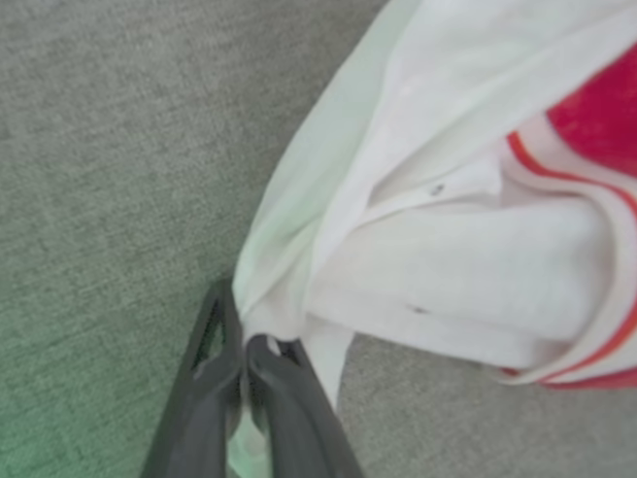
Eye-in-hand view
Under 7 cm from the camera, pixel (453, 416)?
No.
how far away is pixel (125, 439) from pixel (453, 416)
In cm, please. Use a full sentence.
The direct distance between pixel (453, 416) and pixel (125, 439) works out to 7.9 cm.
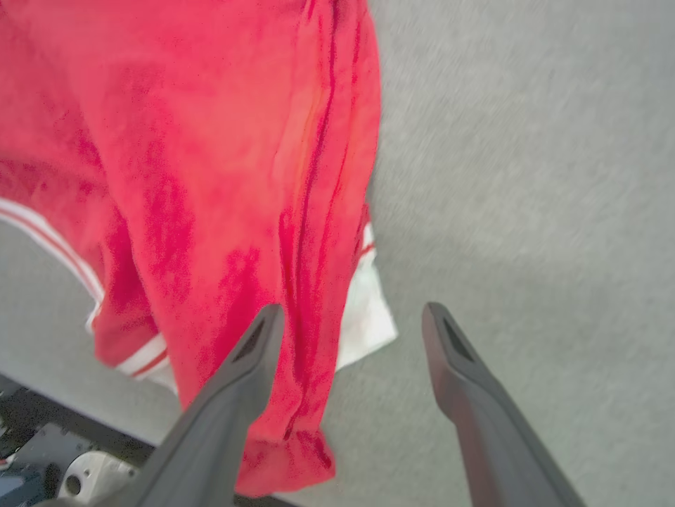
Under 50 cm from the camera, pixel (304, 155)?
Yes.
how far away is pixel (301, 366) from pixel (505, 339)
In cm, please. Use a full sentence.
The direct distance between pixel (505, 339) and pixel (301, 366) works out to 11.8 cm.
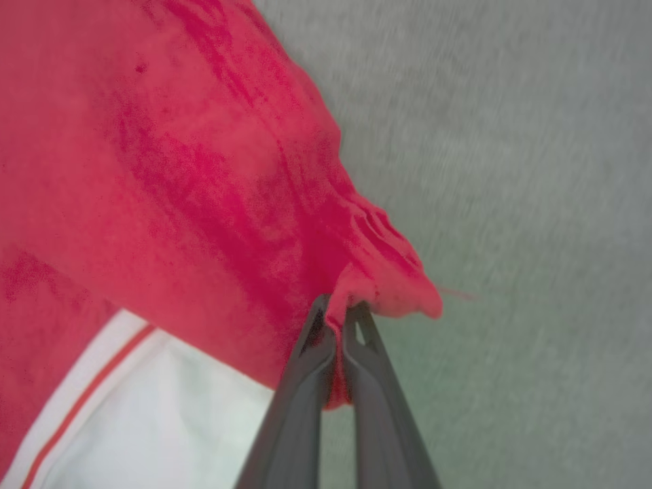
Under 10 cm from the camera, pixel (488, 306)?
No.
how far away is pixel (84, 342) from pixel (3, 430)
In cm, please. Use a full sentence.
The direct distance between pixel (3, 430) and pixel (84, 342) works out to 6.1 cm.
